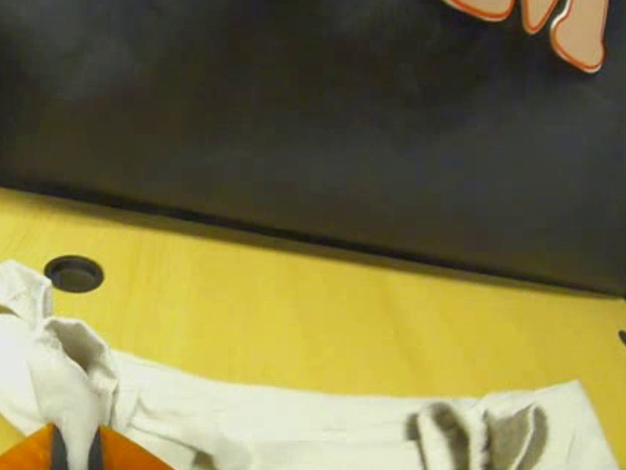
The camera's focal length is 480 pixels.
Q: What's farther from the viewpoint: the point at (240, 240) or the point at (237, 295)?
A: the point at (240, 240)
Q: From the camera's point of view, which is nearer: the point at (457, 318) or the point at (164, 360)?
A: the point at (164, 360)
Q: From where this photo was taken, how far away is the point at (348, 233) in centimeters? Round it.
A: ~55 centimetres
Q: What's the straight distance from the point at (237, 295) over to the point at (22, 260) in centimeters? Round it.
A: ~21 centimetres
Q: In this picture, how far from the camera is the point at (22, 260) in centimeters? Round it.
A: ~37 centimetres
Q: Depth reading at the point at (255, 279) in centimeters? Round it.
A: ~47 centimetres
